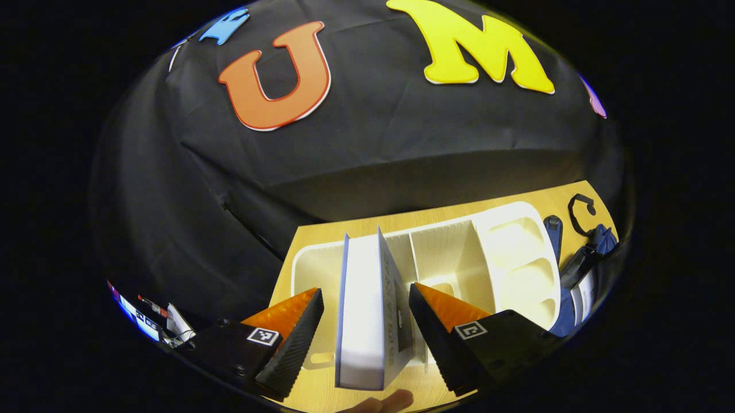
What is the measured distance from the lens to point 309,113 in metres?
0.302

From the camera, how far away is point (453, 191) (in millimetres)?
399

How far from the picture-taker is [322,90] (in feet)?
0.874

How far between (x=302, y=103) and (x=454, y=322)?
414 mm

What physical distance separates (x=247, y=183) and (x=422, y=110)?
493 millimetres

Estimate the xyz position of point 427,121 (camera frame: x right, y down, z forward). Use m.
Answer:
(0.117, -0.191, 0.296)

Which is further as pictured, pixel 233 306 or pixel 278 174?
pixel 233 306

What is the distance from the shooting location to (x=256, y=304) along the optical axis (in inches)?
23.33

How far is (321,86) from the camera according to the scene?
262mm

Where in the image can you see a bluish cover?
(367,321)

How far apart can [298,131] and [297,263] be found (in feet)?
0.960

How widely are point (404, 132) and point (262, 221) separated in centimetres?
54.8

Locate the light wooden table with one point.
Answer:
(310,396)

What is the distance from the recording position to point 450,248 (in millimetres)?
234

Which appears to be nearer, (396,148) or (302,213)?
(396,148)

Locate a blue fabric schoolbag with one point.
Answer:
[580,275]

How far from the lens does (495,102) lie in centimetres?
23.2

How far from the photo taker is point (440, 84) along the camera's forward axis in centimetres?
23.6

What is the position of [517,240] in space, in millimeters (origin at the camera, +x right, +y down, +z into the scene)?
(184, 43, 162)
